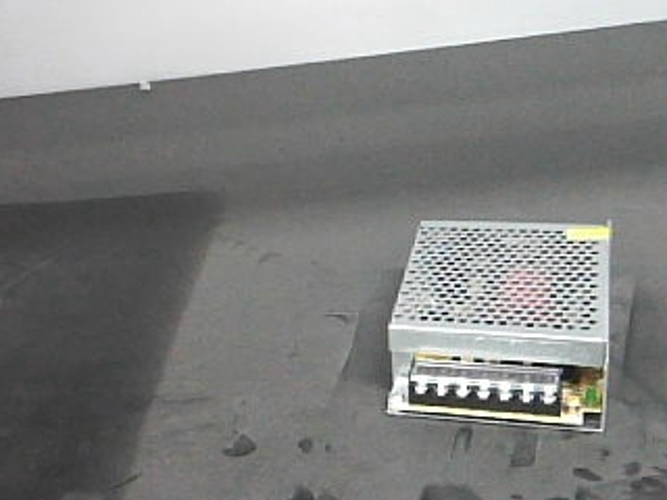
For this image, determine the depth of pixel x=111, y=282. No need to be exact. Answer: About 62cm.
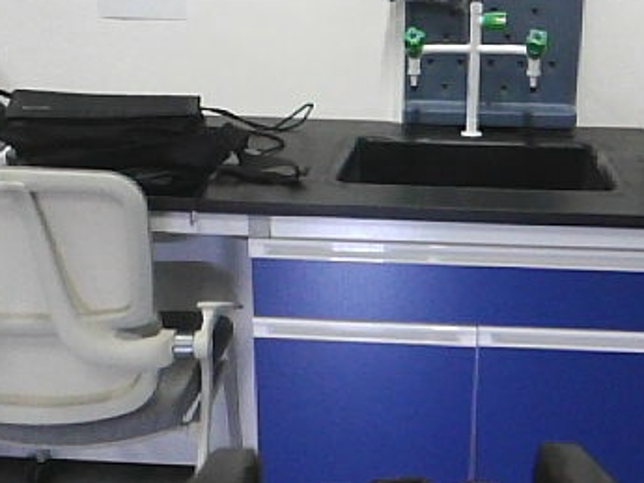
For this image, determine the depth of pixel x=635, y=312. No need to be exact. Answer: About 153cm.
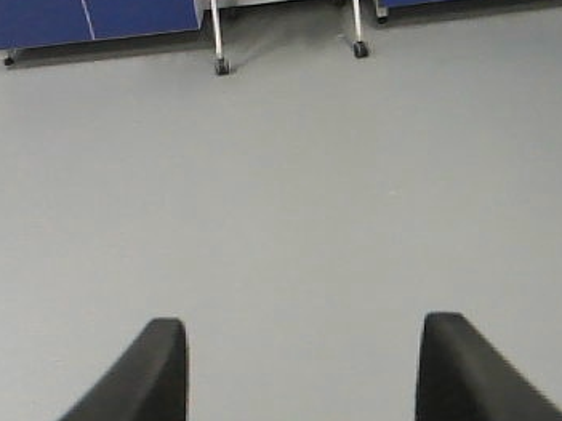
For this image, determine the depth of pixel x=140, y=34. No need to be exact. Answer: About 289cm.
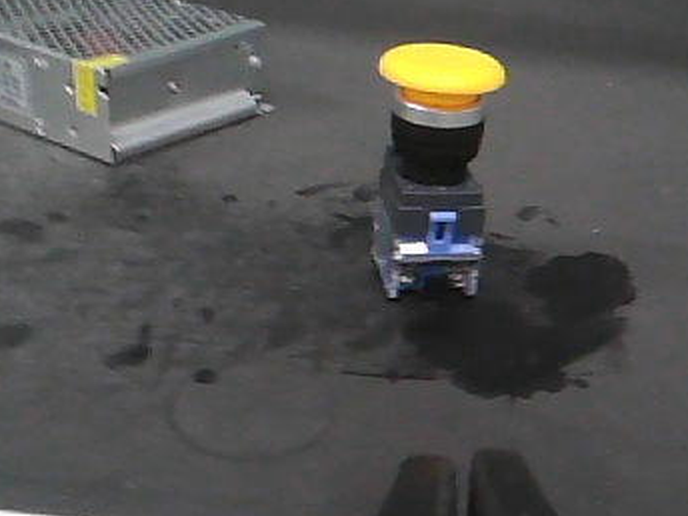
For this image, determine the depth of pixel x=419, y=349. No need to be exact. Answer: About 30cm.
